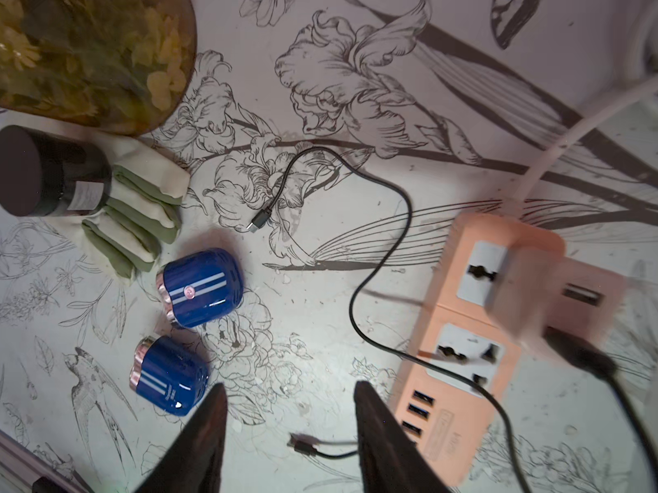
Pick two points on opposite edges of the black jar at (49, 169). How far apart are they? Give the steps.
Physical span ≈ 6.5 cm
Opposite edges: (39, 215), (58, 136)
Span in pixels = √((58 - 39)² + (215 - 136)²) = 81 px
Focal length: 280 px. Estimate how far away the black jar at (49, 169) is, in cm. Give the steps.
Distance = focal length · physical span / span in pixels = 280 · 6.5 / 81 = 22.5 cm
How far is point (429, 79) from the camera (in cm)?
18.5
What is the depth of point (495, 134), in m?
0.176
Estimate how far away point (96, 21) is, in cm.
17.3
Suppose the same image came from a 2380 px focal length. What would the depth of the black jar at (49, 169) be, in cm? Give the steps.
Distance = focal length · physical span / span in pixels = 2380 · 6.5 / 81 = 191.0 cm
